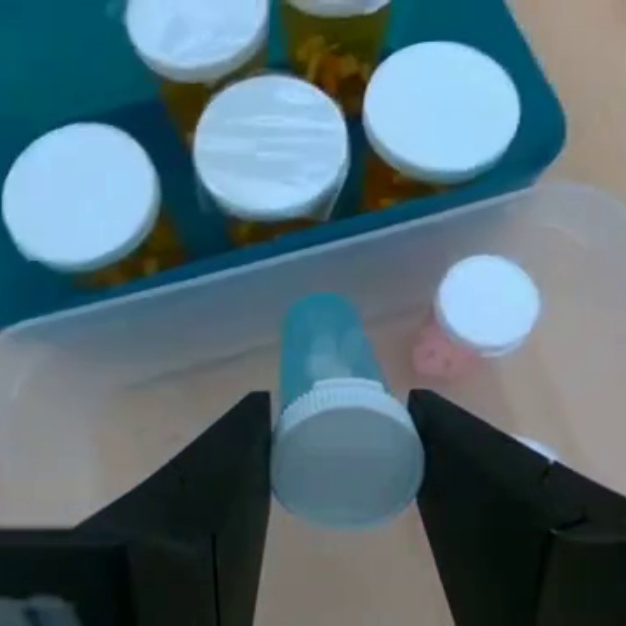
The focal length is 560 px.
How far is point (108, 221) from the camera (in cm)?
15.7
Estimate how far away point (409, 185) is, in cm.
16.4
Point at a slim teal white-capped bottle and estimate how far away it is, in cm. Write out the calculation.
Location: (331, 409)
Edges: (280, 409), (406, 409)
Span in the image = 406 - 280 = 126 px
Actual span ≈ 2.0 cm
Distance = focal length × actual span / span in the image = 560 × 2.0 / 126 = 8.9 cm
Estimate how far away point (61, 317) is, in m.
0.151
